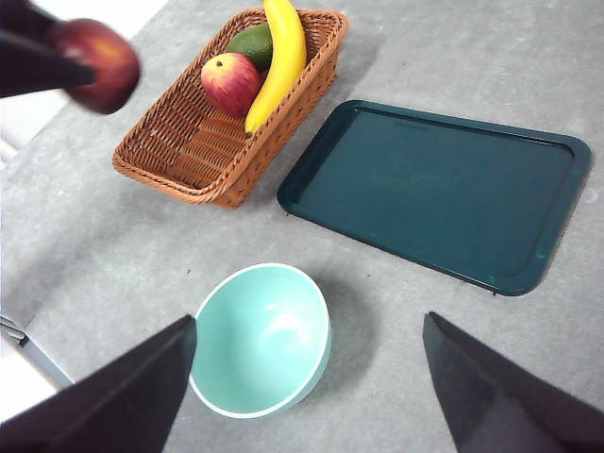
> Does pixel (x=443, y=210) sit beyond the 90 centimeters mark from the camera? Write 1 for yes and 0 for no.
0
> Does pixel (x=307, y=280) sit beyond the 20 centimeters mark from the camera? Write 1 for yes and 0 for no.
1
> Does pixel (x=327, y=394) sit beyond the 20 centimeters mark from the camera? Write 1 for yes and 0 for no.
1
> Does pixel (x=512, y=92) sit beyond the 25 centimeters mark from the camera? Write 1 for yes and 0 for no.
1
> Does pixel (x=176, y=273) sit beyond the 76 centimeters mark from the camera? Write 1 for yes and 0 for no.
0
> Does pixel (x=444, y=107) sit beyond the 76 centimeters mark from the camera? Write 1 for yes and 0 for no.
0
